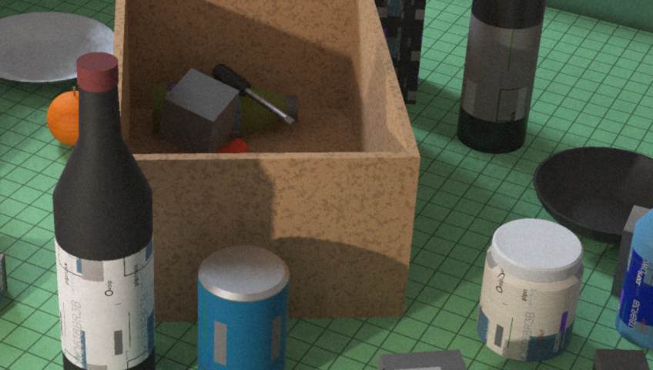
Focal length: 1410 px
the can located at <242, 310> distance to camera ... 111 cm.
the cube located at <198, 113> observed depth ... 140 cm.
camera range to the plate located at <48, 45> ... 167 cm.
